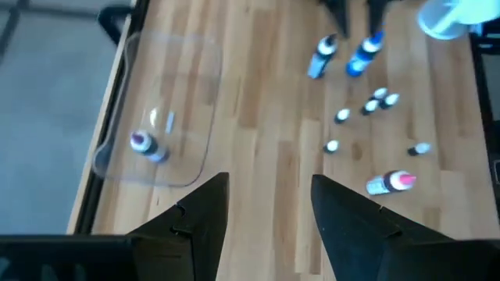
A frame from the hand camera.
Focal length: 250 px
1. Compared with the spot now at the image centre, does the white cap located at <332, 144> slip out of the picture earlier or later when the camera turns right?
Later
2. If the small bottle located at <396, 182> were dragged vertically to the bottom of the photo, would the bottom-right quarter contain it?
Yes
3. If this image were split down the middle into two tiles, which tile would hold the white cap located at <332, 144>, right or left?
Right
